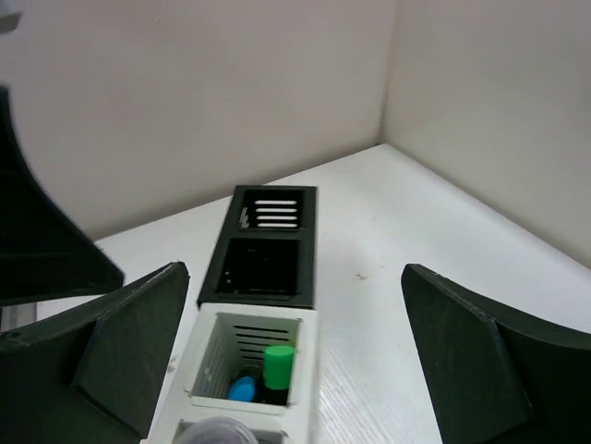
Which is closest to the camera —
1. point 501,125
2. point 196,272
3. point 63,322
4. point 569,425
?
point 569,425

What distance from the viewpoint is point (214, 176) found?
0.67 meters

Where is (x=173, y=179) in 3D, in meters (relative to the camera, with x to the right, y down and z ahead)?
(-0.207, -0.070, 0.632)

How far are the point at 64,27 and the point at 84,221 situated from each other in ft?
0.95

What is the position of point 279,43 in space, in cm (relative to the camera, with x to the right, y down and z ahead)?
(-2.1, -28.9, 59.0)

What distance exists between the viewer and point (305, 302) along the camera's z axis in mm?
324

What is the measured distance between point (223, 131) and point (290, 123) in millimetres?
136

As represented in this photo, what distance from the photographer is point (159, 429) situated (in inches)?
9.63

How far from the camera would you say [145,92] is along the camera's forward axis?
0.53 m

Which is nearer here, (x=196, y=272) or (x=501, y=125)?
(x=196, y=272)

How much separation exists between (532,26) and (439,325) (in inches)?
21.54

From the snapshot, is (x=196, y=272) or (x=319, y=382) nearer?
(x=319, y=382)

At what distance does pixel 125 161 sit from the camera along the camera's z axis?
1.875ft

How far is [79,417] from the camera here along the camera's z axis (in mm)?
78

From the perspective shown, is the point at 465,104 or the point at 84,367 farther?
the point at 465,104

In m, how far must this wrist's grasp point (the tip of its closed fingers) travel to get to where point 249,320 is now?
0.18

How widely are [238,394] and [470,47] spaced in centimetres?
59.6

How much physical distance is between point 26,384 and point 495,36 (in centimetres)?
65.2

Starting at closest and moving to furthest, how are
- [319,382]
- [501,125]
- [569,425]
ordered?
[569,425] < [319,382] < [501,125]

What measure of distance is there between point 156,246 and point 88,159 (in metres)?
0.16

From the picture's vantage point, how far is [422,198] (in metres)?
0.65

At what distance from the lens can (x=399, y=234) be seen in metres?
0.58

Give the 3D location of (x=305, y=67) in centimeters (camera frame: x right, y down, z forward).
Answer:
(2.3, -26.9, 64.1)

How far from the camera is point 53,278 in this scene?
0.603ft

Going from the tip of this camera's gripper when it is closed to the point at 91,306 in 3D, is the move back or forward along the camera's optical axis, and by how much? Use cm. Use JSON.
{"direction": "back", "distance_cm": 5.2}

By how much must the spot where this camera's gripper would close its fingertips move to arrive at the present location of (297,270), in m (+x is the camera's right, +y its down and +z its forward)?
(0.005, 0.028, 0.205)

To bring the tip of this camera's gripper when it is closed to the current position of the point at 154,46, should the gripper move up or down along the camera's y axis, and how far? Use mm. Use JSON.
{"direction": "up", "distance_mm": 262}
